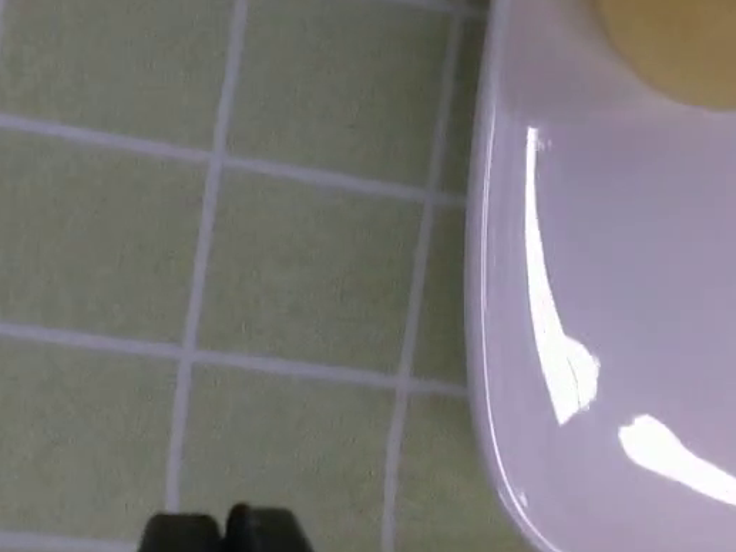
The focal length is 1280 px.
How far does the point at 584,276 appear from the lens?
28.7 centimetres

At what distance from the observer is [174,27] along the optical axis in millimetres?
258

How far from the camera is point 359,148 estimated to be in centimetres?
27.5

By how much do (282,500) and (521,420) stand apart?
0.054 m

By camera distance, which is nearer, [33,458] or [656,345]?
[33,458]

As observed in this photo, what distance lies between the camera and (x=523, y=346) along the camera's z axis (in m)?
0.282

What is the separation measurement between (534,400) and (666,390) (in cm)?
3.2

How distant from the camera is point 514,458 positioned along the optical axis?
0.281 m

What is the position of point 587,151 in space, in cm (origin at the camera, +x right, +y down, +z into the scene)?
(4.6, -2.7, 28.5)

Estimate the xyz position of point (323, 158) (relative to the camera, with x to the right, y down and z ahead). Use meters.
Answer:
(-0.009, -0.025, 0.272)

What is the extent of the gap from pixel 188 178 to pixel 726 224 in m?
0.121

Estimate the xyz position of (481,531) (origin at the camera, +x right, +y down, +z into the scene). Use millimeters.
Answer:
(24, 56, 289)

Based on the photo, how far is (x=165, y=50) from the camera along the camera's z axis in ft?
0.844

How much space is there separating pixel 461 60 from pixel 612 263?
0.055 meters

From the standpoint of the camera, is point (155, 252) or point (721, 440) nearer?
point (155, 252)

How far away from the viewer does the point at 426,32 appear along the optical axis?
0.918 feet

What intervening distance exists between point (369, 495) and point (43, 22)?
0.121 m

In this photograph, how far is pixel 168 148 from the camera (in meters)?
0.258

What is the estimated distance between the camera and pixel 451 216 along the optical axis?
28.4 centimetres

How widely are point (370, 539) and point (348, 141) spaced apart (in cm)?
8.5

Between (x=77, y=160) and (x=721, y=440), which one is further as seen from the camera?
(x=721, y=440)
